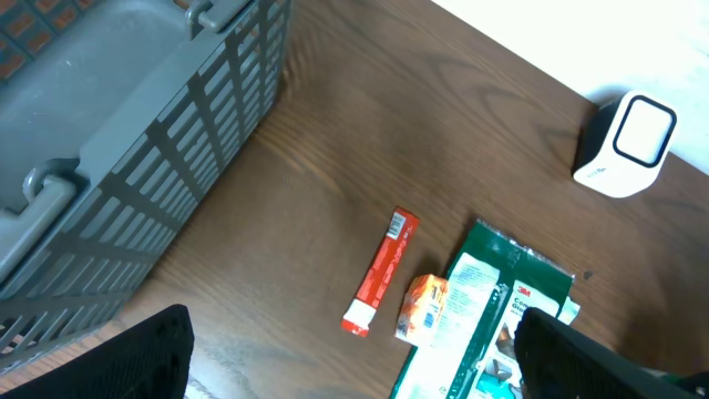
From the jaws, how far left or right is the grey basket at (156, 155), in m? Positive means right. -0.125
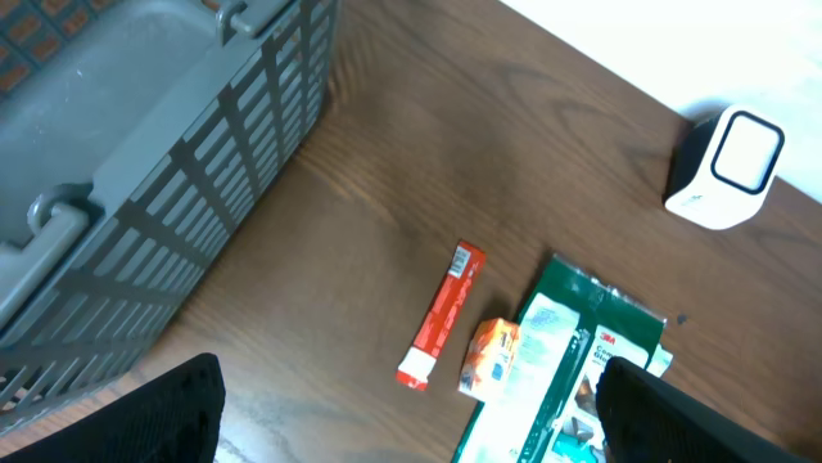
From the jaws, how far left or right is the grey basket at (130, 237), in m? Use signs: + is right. -0.144
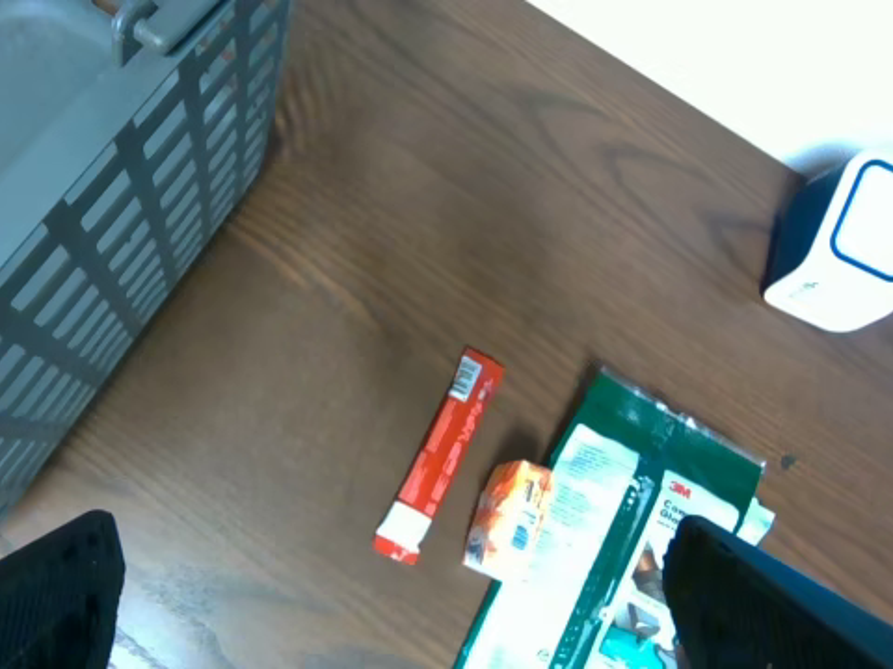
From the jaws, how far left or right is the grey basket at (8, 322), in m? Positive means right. -0.139
